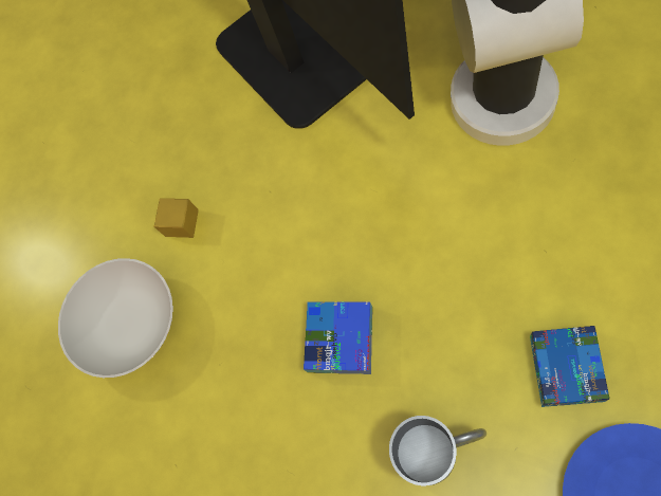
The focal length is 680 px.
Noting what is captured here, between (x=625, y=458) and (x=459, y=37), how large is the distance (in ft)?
1.680

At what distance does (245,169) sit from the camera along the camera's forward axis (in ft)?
3.148

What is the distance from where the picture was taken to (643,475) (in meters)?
0.750

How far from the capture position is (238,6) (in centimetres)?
105.5

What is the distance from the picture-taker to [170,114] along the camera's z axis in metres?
1.011

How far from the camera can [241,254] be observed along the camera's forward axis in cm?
91.9

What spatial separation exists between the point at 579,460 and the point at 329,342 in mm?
309

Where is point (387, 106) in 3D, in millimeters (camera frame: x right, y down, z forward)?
(80, -199, 954)

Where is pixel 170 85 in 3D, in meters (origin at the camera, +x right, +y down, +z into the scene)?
(-0.242, -0.247, 1.028)

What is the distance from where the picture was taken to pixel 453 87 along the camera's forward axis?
2.980ft

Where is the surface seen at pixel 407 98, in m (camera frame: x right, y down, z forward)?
(0.084, -0.162, 0.734)

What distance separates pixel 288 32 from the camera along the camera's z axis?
91.4 cm

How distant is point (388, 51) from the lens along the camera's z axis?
67.9cm

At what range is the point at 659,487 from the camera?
2.442 ft
